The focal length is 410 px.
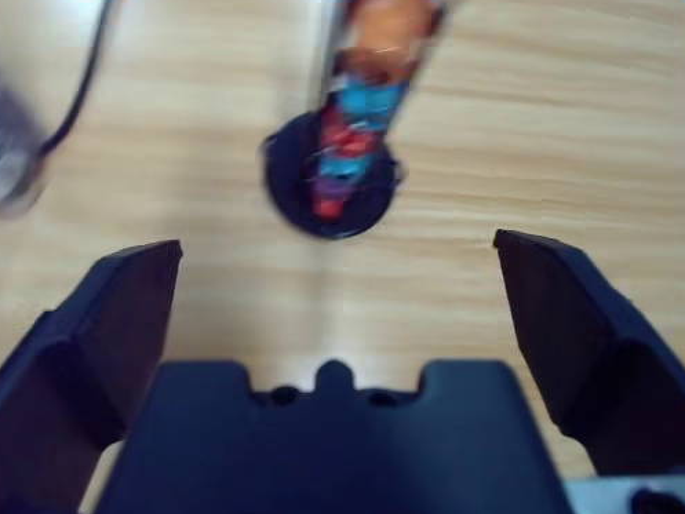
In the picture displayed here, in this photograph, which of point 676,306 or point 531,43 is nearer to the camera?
point 676,306

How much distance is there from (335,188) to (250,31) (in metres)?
0.195

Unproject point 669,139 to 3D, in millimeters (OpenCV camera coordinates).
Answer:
(320, -115, 406)

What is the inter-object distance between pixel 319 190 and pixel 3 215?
0.751ft

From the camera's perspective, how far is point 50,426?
6.7 centimetres

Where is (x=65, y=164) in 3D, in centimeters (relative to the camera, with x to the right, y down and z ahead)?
(-21.2, -7.1, 30.8)

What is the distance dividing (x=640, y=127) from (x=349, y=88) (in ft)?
1.222

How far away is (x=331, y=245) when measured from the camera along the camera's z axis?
0.328 metres

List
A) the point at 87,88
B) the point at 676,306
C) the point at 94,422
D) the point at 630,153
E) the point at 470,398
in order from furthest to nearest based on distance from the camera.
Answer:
1. the point at 630,153
2. the point at 676,306
3. the point at 87,88
4. the point at 94,422
5. the point at 470,398

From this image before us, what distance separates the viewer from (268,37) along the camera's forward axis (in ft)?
1.182

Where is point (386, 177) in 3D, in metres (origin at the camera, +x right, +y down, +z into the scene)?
(0.036, -0.065, 0.337)

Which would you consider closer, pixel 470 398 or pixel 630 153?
pixel 470 398

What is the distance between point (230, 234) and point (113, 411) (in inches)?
9.70

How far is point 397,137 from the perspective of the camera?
35.9 centimetres

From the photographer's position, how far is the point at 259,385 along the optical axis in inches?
11.62

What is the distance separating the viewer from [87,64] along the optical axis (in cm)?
32.4

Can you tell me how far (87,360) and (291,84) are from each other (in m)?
0.329

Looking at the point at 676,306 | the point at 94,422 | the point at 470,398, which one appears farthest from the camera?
the point at 676,306

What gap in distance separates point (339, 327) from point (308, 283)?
1.65 inches

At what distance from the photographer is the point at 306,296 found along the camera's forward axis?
0.315m

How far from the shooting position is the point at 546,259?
94mm

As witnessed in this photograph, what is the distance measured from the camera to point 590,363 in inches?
3.02

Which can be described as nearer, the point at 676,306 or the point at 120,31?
the point at 120,31
